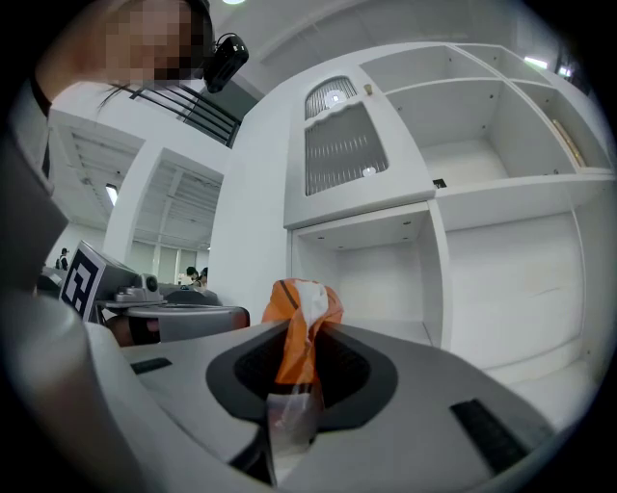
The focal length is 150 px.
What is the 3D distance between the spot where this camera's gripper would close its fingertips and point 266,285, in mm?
636

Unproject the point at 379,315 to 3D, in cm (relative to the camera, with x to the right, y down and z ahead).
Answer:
(19.9, 20.1, 37.2)

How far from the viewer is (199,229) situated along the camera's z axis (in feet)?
10.877

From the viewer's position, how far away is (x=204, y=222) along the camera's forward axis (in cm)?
303.7

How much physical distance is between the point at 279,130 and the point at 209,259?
132.7 cm

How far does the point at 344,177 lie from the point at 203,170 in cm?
194.5

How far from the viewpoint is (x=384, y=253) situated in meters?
0.399

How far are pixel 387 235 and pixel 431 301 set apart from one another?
0.558 ft

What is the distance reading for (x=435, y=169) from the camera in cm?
36.5

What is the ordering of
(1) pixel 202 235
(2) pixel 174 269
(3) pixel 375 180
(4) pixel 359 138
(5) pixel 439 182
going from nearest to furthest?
1. (3) pixel 375 180
2. (4) pixel 359 138
3. (5) pixel 439 182
4. (1) pixel 202 235
5. (2) pixel 174 269

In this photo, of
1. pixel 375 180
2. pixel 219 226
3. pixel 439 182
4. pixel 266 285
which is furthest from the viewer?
pixel 219 226

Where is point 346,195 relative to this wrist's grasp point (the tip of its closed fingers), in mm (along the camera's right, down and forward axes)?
(73, -143, 145)

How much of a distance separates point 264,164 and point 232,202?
1.485 feet

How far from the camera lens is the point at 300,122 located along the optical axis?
38.3 cm

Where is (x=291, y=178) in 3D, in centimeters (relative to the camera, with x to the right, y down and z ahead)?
(-4.6, -16.8, 34.4)

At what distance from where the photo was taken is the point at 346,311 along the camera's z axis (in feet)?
1.402

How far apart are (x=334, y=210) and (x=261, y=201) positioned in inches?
28.78

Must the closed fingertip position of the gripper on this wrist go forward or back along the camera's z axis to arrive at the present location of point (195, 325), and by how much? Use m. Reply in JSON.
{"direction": "back", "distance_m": 0.024}

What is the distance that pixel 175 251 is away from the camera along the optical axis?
444.6cm

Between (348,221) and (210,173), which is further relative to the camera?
(210,173)

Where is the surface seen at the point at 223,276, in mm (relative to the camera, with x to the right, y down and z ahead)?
(-663, 240, 1005)

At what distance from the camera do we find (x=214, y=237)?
1286mm

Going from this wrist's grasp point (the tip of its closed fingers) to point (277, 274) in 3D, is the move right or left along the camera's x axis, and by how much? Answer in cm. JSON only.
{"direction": "left", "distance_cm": 14.6}

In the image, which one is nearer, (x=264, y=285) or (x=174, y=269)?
(x=264, y=285)

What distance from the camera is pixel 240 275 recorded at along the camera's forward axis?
0.852 meters

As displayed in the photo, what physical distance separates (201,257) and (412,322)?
21.944ft

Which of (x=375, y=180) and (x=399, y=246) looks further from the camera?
(x=399, y=246)
